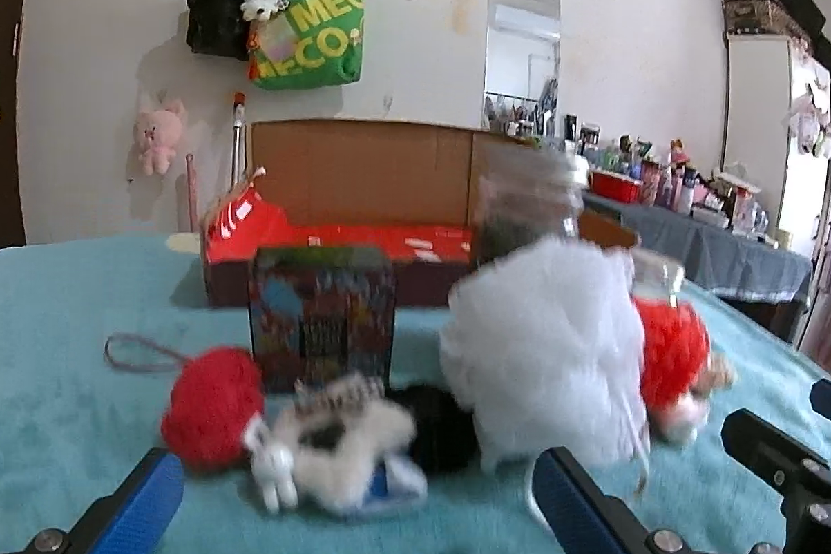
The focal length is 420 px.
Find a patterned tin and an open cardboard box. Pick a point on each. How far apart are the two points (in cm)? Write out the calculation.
Patterned tin: at (322, 327), depth ≈ 18.7 cm
Open cardboard box: at (357, 217), depth ≈ 51.7 cm
Offset in the image plane ≈ 14.0 cm
Depth offset = 51.7 - 18.7 = 33.0 cm
Total distance = √(offset in the image plane² + depth offset²) = √(14.0² + 33.0²) = 35.8 cm
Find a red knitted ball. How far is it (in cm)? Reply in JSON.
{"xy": [212, 410], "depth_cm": 13.9}
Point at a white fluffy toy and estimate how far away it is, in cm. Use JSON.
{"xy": [336, 459], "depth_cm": 12.8}
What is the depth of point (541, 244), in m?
0.140
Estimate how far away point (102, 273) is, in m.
0.350
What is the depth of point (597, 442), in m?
0.124
